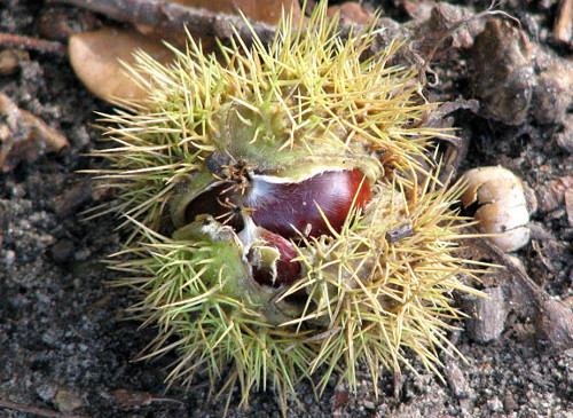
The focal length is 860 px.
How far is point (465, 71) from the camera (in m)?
0.176
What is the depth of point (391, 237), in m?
0.138
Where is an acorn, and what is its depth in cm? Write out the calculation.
Location: (497, 206)
Edges: (478, 168), (519, 247)
Apparent size = √((519 - 478)² + (247 - 168)²) = 89 px
Actual size ≈ 1.7 cm
Depth = focal length · actual size / apparent size = 860 · 1.7 / 89 = 16.4 cm
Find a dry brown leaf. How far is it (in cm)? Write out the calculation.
Location: (109, 60)
Edges: (71, 63), (172, 57)
Apparent size = √((172 - 71)² + (63 - 57)²) = 101 px
Actual size ≈ 2.0 cm
Depth = focal length · actual size / apparent size = 860 · 2.0 / 101 = 17.0 cm
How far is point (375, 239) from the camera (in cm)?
13.8
